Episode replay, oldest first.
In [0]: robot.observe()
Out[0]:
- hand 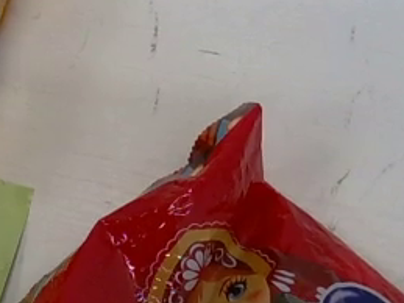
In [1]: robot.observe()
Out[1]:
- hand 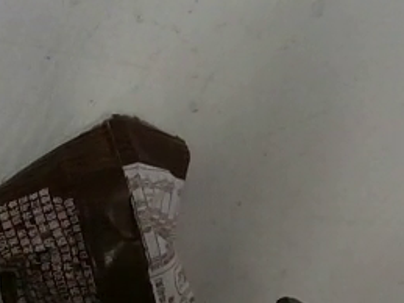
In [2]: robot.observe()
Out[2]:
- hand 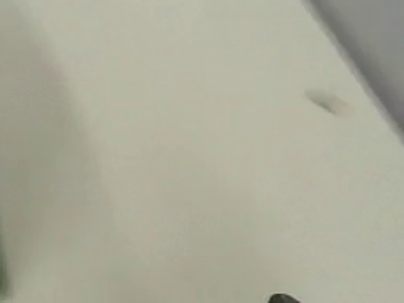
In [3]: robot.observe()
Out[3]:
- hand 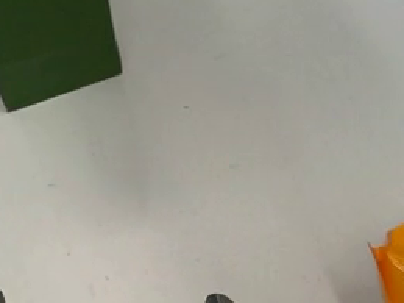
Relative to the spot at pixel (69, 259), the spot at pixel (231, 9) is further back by 15.0cm.
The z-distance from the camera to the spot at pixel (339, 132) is 52.6cm.
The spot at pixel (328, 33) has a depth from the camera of 59.1cm.
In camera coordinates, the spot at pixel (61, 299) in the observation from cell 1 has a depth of 13.1cm.
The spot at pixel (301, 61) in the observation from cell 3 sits 57.2cm from the camera.
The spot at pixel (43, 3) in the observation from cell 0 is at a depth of 35.4cm.
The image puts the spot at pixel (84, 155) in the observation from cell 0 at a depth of 33.3cm.
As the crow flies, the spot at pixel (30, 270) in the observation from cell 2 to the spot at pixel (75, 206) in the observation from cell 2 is 6.9cm.
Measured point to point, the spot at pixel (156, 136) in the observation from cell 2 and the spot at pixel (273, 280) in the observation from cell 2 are 16.7cm apart.
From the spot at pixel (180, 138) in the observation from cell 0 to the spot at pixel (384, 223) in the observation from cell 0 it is 11.5cm.
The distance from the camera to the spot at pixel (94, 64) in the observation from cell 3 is 54.9cm.
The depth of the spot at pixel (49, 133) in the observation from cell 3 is 53.5cm.
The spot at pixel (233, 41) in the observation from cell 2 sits 65.1cm from the camera.
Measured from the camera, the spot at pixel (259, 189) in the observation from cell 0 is 29.6cm away.
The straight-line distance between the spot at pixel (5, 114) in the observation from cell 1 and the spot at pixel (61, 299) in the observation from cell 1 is 4.6cm.
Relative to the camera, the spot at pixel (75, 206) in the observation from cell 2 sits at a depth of 50.5cm.
